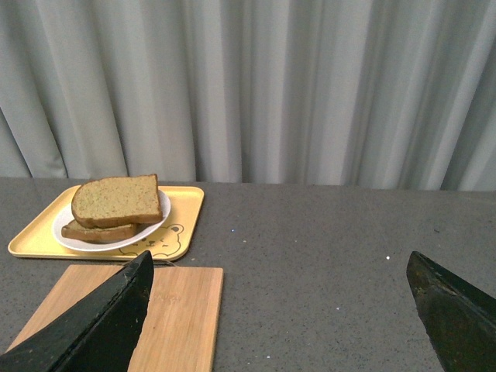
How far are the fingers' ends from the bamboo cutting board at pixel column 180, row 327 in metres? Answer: 0.320 metres
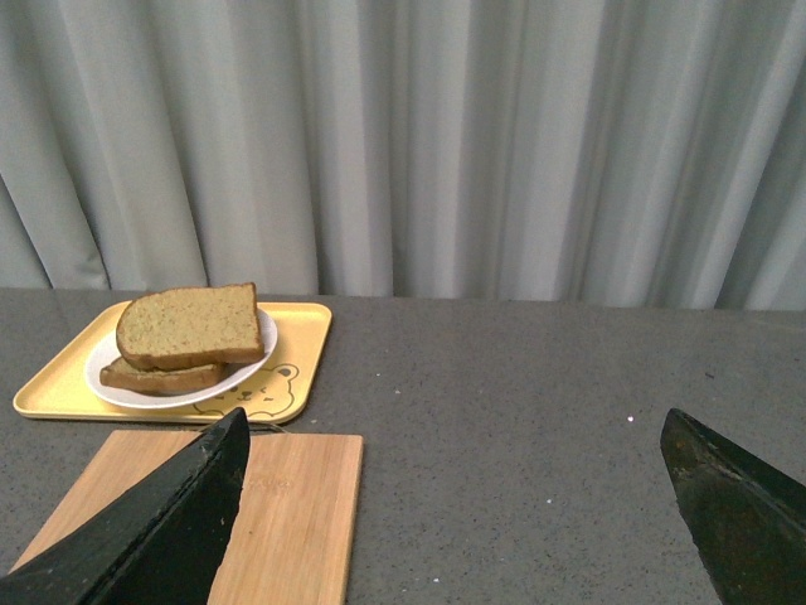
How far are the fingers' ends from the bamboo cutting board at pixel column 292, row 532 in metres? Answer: 0.321 metres
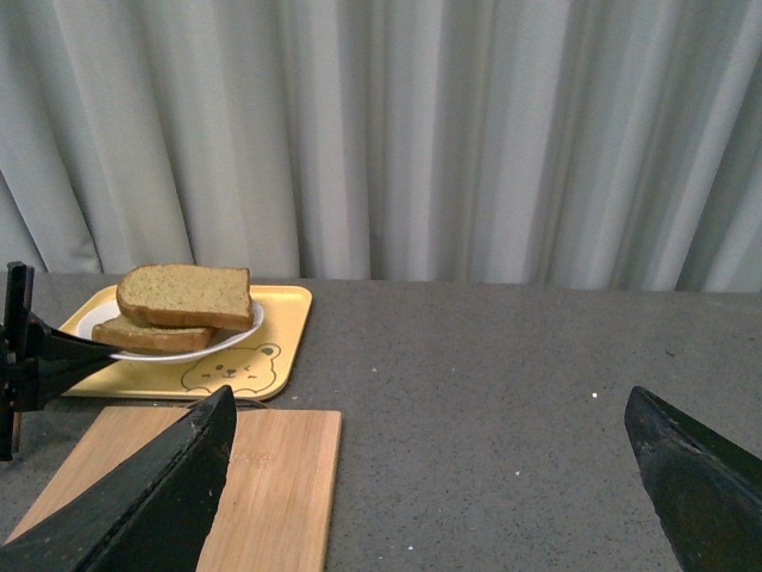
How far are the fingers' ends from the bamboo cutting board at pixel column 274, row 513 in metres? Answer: 0.316 metres
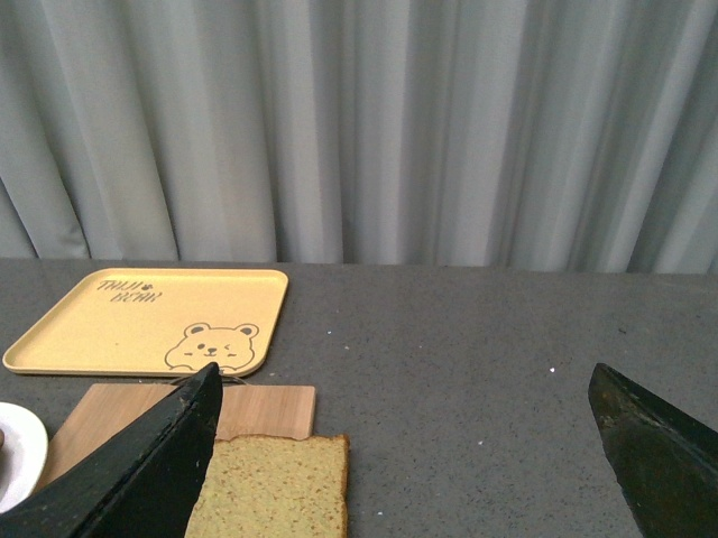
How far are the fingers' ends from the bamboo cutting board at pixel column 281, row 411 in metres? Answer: 0.367 metres
